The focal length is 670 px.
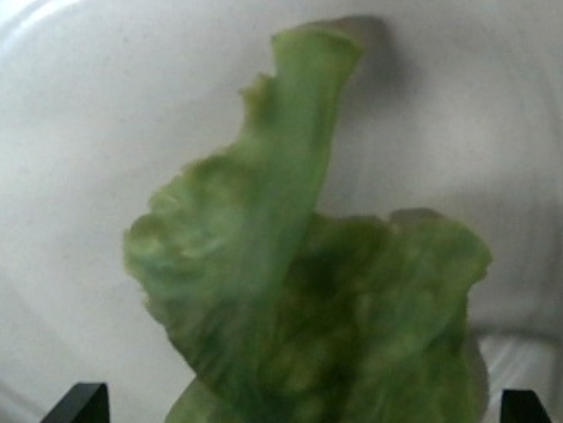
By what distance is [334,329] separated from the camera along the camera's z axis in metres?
0.141

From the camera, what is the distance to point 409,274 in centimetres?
14.1

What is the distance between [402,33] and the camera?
13.3cm

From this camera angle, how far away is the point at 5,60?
0.480ft

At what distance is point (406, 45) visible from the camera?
0.134 m

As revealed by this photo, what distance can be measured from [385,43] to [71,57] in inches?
2.64

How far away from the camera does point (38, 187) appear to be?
16.0 centimetres

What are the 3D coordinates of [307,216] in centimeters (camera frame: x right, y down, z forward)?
(0.5, 0.1, 12.8)

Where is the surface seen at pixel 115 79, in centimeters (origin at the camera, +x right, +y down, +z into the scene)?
(-3.6, -2.9, 14.6)

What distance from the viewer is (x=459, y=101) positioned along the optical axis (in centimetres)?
13.8

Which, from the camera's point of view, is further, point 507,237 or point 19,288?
point 19,288

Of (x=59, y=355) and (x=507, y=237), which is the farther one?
(x=59, y=355)

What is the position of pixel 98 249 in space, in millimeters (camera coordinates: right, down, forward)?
(-44, 9, 167)

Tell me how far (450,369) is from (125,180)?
0.295 feet

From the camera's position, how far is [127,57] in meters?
0.143

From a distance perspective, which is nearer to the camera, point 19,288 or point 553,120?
point 553,120

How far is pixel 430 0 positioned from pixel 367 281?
59mm

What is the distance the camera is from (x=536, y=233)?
0.149 metres

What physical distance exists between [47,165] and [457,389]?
0.112 meters

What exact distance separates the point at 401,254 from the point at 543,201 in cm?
3.5

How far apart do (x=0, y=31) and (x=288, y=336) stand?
0.088 m
